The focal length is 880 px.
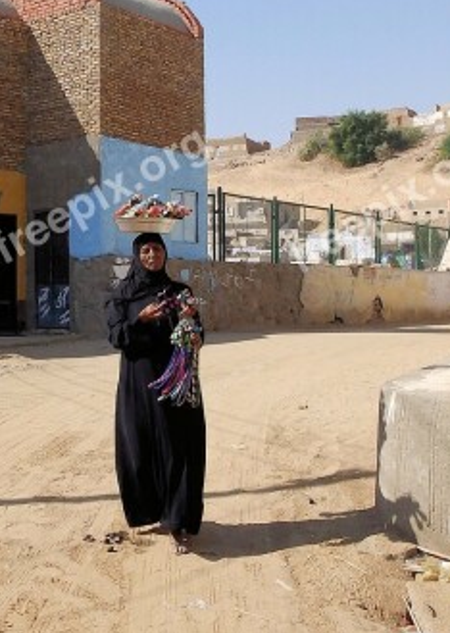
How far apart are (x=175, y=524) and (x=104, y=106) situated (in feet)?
44.3

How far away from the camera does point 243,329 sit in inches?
730

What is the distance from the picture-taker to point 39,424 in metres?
7.83

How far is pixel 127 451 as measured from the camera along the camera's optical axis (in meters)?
4.70

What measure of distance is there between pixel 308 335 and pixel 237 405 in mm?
7966

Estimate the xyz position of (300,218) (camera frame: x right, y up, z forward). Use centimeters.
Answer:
(189, 246, 2209)

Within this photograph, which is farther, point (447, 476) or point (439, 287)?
point (439, 287)

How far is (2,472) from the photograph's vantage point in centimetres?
602

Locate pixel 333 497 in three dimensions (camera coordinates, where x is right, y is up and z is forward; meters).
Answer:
(0.66, -1.11, 5.58)

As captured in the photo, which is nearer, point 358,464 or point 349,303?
point 358,464

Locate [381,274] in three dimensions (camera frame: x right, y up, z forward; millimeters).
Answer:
(3903, 1078, 22392)

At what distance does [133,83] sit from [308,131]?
53126 millimetres

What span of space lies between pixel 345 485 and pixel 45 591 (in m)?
2.47

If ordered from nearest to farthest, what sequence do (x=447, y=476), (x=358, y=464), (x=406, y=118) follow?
1. (x=447, y=476)
2. (x=358, y=464)
3. (x=406, y=118)

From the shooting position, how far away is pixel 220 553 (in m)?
4.56

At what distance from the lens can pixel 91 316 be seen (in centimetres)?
1664

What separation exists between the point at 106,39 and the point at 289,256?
6795 mm

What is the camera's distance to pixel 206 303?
17.9 m

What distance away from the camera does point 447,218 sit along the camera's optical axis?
3530cm

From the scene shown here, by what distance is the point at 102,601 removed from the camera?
389 cm

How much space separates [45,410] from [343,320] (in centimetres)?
1352

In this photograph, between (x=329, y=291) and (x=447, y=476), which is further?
(x=329, y=291)

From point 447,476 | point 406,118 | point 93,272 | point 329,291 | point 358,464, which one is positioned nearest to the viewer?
point 447,476
